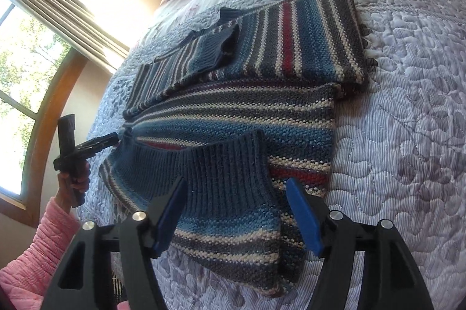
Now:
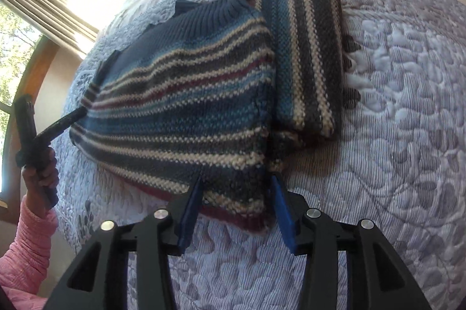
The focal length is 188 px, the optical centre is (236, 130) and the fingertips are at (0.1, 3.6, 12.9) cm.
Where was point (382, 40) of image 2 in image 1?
[387, 25]
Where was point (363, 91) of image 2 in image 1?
[379, 59]
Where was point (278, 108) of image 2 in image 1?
[324, 68]
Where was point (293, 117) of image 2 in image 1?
[336, 72]
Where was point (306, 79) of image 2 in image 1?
[339, 51]
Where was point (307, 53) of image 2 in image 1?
[336, 35]
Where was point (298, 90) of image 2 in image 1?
[334, 59]
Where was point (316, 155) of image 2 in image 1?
[353, 103]
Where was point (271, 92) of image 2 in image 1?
[315, 61]
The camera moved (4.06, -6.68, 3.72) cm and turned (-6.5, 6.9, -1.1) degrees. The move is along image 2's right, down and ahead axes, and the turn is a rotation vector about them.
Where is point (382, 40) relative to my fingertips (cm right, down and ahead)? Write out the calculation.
Same point in image 1: (387, 25)
Lens distortion: too large to triangulate
Estimated depth ≈ 12.9 cm
Right of the camera ≈ 14.7 cm
Down from the camera ≈ -9.0 cm
From the fingertips = (right, down, depth) - fingertips = (14.7, -9.0, 12.9) - (0.1, 3.6, 12.9) = (14.6, -12.6, 0.0) cm
Between the fingers? no
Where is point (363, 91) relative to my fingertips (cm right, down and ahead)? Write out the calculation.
Same point in image 1: (379, 59)
Lens distortion: too large to triangulate
Estimated depth ≈ 13.5 cm
Right of the camera ≈ 11.2 cm
Down from the camera ≈ -3.4 cm
From the fingertips = (right, down, depth) - fingertips = (11.2, -3.4, 13.5) - (0.1, 3.6, 12.9) = (11.1, -7.0, 0.6) cm
Between the fingers? no
